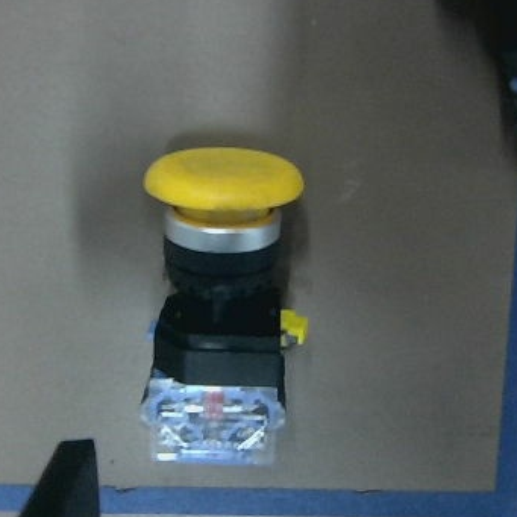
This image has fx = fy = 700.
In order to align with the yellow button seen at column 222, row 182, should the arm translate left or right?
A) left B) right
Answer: A
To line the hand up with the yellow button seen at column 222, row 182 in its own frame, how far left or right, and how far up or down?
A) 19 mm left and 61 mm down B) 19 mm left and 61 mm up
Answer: B
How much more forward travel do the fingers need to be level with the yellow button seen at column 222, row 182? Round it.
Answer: 1 centimetre.
